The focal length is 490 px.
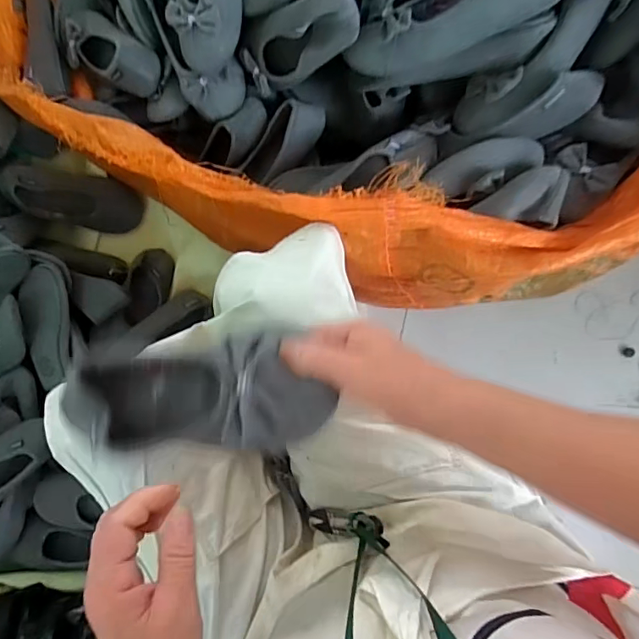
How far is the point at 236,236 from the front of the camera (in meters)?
0.715

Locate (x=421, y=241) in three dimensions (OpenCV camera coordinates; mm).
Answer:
(114, -92, 606)

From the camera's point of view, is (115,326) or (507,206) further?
(115,326)

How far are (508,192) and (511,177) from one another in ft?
0.069

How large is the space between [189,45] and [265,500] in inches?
23.97

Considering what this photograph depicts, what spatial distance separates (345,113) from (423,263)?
317 millimetres

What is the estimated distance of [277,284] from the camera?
0.466 meters

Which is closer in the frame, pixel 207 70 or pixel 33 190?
pixel 207 70

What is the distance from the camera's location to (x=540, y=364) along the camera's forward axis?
0.941 meters

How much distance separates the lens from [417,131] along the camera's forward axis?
680mm

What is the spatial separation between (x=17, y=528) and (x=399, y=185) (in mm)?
790

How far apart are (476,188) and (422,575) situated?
47.6cm

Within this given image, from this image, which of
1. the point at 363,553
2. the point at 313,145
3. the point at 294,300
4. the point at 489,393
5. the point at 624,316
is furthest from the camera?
the point at 624,316

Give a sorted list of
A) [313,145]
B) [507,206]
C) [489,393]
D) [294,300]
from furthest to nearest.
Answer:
[313,145] → [507,206] → [294,300] → [489,393]

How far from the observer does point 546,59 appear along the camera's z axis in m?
0.628

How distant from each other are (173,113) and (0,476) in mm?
648

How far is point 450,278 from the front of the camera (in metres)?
0.623

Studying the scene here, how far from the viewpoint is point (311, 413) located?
0.353 meters

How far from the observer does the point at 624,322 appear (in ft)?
3.072

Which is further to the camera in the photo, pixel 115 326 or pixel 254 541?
pixel 115 326

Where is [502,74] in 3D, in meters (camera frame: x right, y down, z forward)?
(0.217, -0.301, 0.647)

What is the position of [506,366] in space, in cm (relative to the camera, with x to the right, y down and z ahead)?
(33.0, 8.6, 96.2)

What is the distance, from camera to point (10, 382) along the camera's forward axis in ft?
2.427
